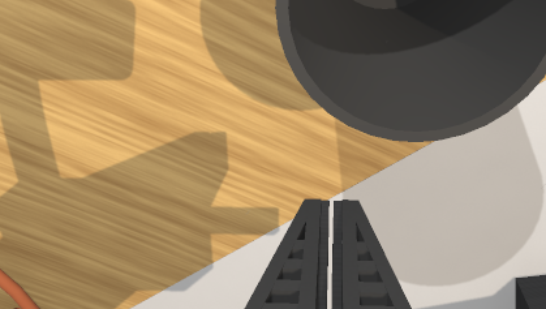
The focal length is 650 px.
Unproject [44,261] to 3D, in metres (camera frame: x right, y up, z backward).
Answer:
(-0.098, -0.046, -0.290)

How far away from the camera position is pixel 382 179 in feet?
0.862

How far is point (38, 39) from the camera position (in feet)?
0.798

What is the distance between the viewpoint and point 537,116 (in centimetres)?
24.7

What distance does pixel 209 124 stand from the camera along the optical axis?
0.256 m

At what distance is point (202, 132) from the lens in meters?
0.257

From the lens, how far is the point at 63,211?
0.278m

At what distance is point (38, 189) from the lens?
0.273 m

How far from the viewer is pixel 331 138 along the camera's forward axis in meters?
0.256

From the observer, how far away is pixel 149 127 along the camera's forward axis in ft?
0.845

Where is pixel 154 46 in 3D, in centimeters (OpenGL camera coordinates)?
(-4.4, 4.0, -24.2)
